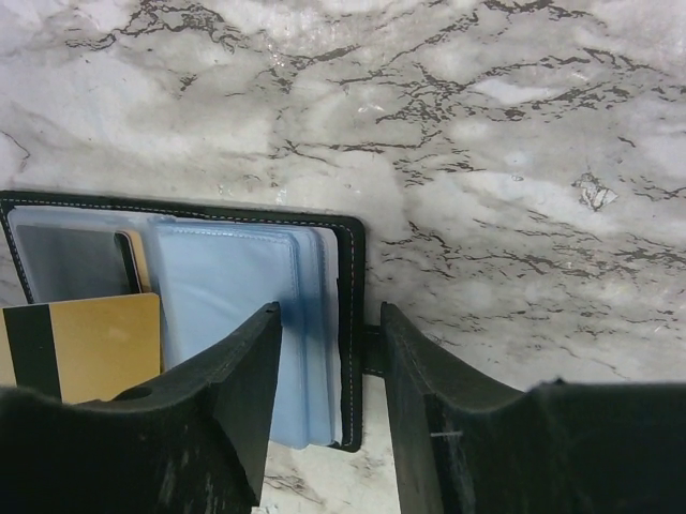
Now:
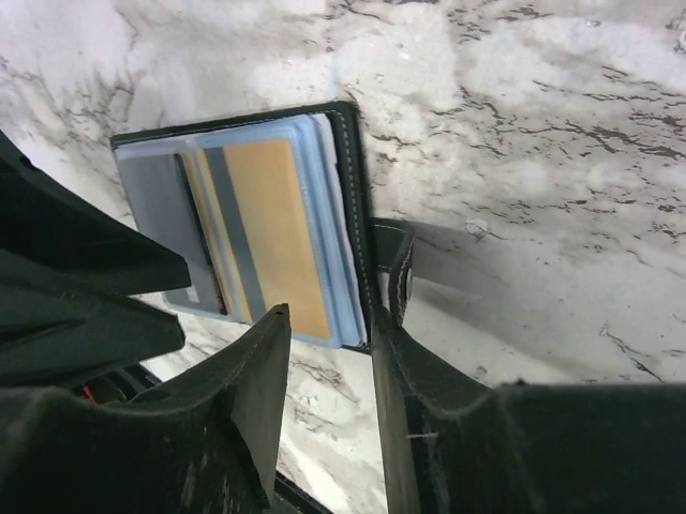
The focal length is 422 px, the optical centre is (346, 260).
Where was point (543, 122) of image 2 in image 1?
[485, 251]
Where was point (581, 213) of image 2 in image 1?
[522, 321]
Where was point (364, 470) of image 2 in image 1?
out of view
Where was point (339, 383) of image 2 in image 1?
[302, 488]
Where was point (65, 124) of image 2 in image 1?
out of view
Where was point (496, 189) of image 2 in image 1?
[448, 304]
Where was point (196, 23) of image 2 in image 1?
[112, 151]
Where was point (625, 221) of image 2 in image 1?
[557, 325]
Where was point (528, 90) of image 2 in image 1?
[470, 226]
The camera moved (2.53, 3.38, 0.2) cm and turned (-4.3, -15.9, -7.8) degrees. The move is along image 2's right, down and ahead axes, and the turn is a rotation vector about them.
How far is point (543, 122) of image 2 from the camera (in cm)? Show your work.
Match in image 1: (485, 251)
Lens distortion: small
With the camera's turn undone = (485, 251) rotated by (4.3, 15.9, 7.8) degrees = (635, 246)
Disparity in y = 246 − 122 = 124 px
Pixels from centre = 246 − 260 = -14 px
Depth = (focal length × move down − pixels from centre × move ahead) ÷ disparity = (422 × 3.38 − (-14) × 0.2) ÷ 124 = (1426.36 − (-2.8)) ÷ 124 = 1429.16 ÷ 124 = 11.5 cm
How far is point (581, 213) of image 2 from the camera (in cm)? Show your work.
Match in image 1: (522, 321)
Lens distortion: small
With the camera's turn undone = (522, 321) rotated by (4.3, 15.9, 7.8) degrees = (668, 333)
Disparity in y = 333 − 213 = 120 px
Pixels from centre = 333 − 260 = 73 px
Depth = (focal length × move down − pixels from centre × move ahead) ÷ disparity = (422 × 3.38 − 73 × 0.2) ÷ 120 = (1426.36 − 14.6) ÷ 120 = 1411.76 ÷ 120 = 11.8 cm
